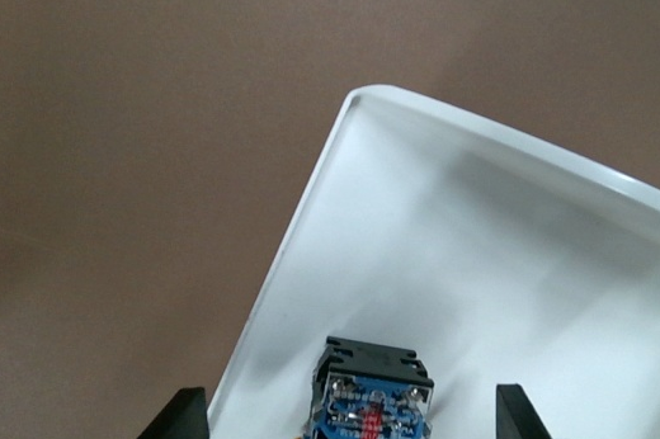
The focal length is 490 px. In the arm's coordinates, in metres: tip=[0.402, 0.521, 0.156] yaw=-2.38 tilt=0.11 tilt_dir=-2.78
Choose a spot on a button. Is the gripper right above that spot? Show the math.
Button: pixel (371, 415)
Going straight down, the gripper lands at: (351, 393)
Gap right in the picture ≈ 0.005 m
Gap up in the picture ≈ 0.005 m (measured parallel to the ground, though from here the point appears below the landing spot)
Picture right, in the arm's axes = (cos(yaw), sin(yaw)) = (cos(-2.38), sin(-2.38)) = (-0.724, -0.690)
Picture up, in the arm's axes = (-sin(yaw), cos(yaw)) = (0.690, -0.724)
Move = gap right * picture right + gap up * picture up = 0.005 * (-0.724, -0.690) + 0.005 * (0.690, -0.724) = (0.000, -0.007) m
Goal = tip + move = (0.402, 0.521) + (0.000, -0.007) = (0.402, 0.514) m
Length of the move = sqrt(0.000^2 + (-0.007)^2) = 0.007 m
Lined up (within 0.02 m)? 0.007 < 0.02, so yes
